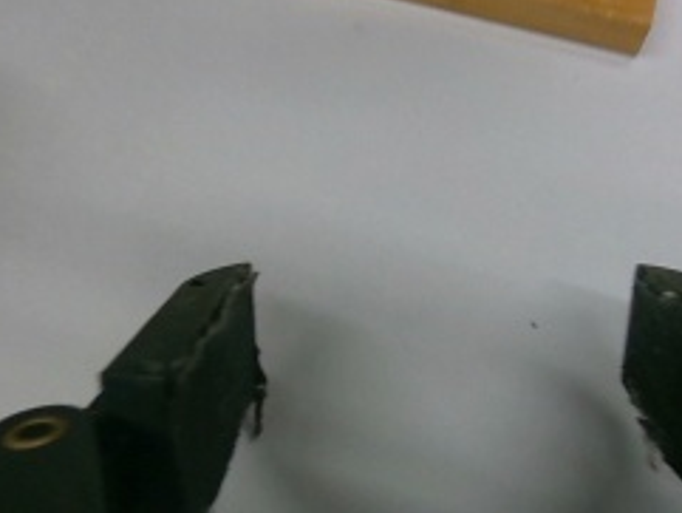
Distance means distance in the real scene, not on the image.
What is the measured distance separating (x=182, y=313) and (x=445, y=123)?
88 millimetres

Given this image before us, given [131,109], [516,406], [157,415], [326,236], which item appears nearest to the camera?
[157,415]

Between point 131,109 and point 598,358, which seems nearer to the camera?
point 598,358

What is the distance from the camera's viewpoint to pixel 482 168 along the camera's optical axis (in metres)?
0.136

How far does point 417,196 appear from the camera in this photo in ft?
0.435

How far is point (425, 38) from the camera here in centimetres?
15.9

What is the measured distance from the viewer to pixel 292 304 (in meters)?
0.121

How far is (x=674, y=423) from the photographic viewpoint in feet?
0.256

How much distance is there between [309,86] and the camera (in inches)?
5.97

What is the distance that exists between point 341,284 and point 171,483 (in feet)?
0.205

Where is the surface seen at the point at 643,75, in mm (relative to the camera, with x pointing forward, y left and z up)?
(149, -76, 45)

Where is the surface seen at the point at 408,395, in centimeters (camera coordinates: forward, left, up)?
(11.0, -1.2, -2.5)

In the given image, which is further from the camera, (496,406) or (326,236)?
(326,236)

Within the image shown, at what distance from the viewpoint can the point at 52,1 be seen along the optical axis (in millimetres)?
172

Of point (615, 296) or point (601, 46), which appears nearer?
point (615, 296)

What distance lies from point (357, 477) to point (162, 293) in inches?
2.06

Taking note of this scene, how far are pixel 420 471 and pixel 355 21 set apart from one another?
0.116 metres

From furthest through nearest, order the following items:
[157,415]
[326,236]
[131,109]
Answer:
[131,109] → [326,236] → [157,415]

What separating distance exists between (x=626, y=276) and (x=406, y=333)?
0.153 ft

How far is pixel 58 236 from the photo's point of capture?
0.132 m

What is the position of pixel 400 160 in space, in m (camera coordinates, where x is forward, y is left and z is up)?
(0.138, -0.014, 0.022)

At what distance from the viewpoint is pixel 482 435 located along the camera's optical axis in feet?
0.346
